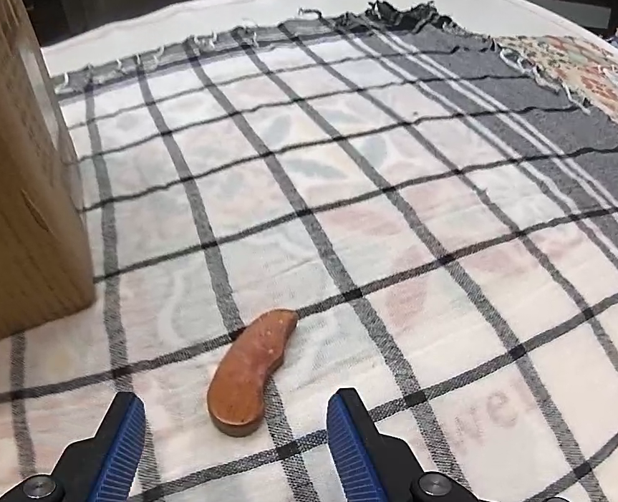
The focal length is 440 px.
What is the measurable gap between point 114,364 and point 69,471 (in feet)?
0.337

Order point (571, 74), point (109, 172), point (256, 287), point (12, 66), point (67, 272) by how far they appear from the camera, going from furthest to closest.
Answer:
point (571, 74) → point (109, 172) → point (256, 287) → point (67, 272) → point (12, 66)

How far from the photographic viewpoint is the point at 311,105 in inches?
12.43

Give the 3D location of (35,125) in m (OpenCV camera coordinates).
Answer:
(-0.113, -0.056, 0.156)

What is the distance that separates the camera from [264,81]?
1.138 feet

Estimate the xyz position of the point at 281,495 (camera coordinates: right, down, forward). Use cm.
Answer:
(-0.7, 8.4, 13.6)

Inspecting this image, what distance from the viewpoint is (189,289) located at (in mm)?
198

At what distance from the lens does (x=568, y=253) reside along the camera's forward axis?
0.219m

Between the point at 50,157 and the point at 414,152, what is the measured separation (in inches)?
8.34

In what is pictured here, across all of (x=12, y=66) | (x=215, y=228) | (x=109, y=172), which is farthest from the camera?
(x=109, y=172)

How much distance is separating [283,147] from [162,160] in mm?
78

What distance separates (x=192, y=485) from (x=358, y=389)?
7.3cm

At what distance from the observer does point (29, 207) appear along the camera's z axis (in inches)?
5.39

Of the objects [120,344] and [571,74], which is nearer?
[120,344]

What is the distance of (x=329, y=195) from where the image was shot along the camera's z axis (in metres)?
0.244

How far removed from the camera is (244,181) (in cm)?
25.3

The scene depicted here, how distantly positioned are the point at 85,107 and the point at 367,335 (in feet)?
1.018

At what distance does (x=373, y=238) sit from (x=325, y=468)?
0.381ft

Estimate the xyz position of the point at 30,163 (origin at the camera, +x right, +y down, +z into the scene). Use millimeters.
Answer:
(-99, -34, 135)

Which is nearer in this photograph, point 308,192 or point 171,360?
point 171,360

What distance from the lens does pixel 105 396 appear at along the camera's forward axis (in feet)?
0.520

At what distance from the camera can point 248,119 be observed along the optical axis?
0.303 meters
